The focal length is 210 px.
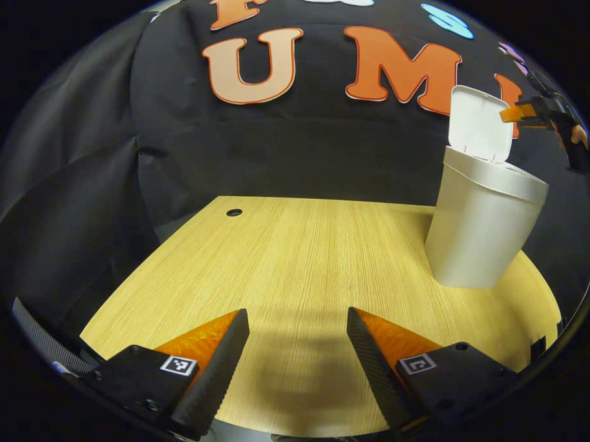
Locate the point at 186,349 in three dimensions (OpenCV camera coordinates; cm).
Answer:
(-6.0, 7.9, 8.0)

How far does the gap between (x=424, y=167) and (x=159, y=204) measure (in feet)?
2.967

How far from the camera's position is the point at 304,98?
1.577 feet

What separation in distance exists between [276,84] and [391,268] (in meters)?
0.605

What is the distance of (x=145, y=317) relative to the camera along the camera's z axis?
24.8 cm

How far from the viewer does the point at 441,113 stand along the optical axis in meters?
0.403

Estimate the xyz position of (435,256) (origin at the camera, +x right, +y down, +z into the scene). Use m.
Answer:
(0.283, 0.080, 0.341)

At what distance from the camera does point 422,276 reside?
13.23 inches

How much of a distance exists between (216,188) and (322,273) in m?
0.517

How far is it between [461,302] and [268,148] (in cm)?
66.5

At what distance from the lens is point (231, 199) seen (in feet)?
2.269

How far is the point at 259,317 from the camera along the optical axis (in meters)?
0.280

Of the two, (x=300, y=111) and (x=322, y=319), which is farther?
(x=300, y=111)

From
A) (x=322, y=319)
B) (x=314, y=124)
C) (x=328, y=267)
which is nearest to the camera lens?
(x=322, y=319)

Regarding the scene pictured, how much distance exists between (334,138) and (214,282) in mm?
515

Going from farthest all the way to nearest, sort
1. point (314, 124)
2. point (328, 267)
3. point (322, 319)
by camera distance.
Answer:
point (314, 124) > point (328, 267) > point (322, 319)

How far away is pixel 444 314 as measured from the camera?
243 mm

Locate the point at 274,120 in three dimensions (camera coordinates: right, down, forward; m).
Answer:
(-0.061, -0.332, 0.537)

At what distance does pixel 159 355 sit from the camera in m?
0.063

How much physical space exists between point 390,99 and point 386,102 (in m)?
0.018

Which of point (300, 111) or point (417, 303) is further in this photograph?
point (300, 111)

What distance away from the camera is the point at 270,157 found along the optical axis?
0.610 meters

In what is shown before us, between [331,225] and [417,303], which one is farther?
[331,225]
